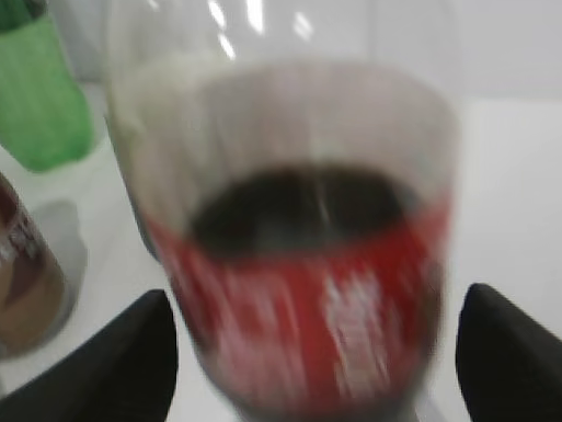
Q: Is the gap between the fingertips and the bottle at 21,294 smaller than 0.08 metres? Yes or no?
A: No
